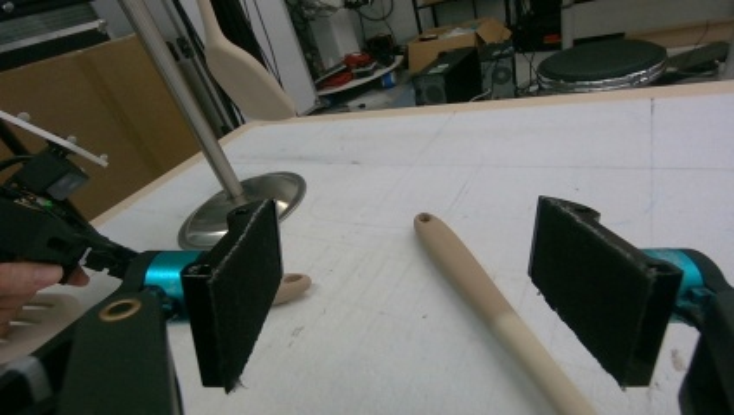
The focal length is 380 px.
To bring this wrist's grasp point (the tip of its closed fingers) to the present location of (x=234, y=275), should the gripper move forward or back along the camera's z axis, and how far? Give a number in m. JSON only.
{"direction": "back", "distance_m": 0.040}

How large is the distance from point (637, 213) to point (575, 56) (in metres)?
1.099

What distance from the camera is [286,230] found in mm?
353

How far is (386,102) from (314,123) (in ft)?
7.697

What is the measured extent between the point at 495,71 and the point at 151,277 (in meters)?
1.827

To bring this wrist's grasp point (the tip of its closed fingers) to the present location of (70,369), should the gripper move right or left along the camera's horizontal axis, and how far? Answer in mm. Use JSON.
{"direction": "left", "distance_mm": 47}

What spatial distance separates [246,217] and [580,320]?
3.13 inches

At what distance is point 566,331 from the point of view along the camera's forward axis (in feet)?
0.628

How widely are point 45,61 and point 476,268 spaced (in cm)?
211.8

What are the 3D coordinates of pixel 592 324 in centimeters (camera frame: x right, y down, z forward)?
(4.9, 2.6, 8.1)

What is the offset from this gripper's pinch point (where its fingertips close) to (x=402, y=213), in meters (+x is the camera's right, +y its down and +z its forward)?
(0.021, -0.001, 0.208)

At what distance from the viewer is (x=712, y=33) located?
163.5 centimetres

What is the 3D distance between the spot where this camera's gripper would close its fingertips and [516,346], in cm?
10.6

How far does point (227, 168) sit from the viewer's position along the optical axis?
38.7 centimetres

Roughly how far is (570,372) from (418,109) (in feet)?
1.311

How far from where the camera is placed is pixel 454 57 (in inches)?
73.26

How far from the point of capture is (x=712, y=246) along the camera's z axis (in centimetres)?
20.8

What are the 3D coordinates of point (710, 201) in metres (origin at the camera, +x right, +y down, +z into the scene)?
(0.215, -0.003, 0.234)

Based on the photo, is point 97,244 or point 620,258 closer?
point 620,258

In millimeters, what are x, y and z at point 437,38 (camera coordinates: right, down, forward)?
(486, -1167, 2609)

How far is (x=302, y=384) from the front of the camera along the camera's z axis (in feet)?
0.687

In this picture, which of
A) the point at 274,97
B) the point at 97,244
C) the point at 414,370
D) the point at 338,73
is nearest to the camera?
the point at 414,370

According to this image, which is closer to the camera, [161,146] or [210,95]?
[161,146]

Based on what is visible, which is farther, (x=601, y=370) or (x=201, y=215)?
(x=201, y=215)

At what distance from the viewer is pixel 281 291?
0.261 metres

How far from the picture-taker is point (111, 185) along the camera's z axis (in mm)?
1853

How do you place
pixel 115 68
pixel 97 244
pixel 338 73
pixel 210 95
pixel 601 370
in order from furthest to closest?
1. pixel 338 73
2. pixel 210 95
3. pixel 115 68
4. pixel 97 244
5. pixel 601 370
